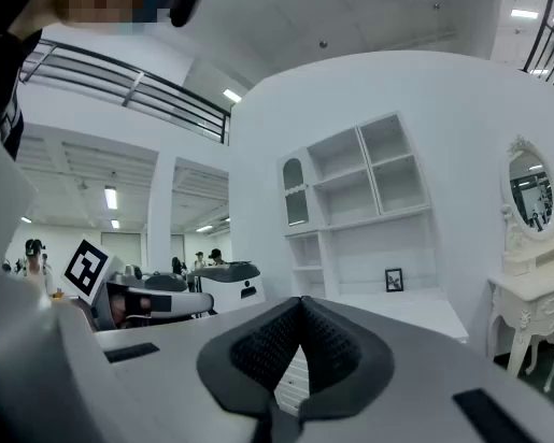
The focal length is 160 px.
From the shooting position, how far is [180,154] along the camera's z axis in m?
1.992

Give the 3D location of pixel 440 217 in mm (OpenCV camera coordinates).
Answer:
(1071, -17, 759)

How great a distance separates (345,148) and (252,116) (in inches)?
67.72

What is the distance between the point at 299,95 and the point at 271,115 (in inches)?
18.02

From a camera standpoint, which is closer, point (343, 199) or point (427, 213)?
point (427, 213)

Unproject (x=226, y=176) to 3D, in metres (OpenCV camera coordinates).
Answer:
(-0.848, -0.733, 2.624)

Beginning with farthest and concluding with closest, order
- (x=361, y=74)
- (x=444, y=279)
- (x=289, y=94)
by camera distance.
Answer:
(x=289, y=94), (x=361, y=74), (x=444, y=279)

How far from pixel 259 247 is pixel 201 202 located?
9.768 feet

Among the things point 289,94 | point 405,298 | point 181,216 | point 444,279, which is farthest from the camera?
point 181,216

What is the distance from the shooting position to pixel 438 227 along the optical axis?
0.619 meters

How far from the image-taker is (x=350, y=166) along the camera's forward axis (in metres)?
1.212

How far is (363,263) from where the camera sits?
1.104 metres

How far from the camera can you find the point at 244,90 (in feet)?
13.175

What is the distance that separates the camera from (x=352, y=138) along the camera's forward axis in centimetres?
108.1

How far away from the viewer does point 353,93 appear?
1205 millimetres

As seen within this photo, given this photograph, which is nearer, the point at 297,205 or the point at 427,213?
the point at 427,213

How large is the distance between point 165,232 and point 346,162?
2013 millimetres

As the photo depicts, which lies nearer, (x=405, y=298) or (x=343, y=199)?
(x=405, y=298)

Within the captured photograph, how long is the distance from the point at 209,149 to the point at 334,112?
6.209ft

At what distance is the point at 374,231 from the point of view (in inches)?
41.98

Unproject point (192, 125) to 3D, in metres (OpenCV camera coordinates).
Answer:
(-1.472, -1.594, 2.385)

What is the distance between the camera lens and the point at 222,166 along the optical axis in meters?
2.463

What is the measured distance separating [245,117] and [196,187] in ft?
5.570
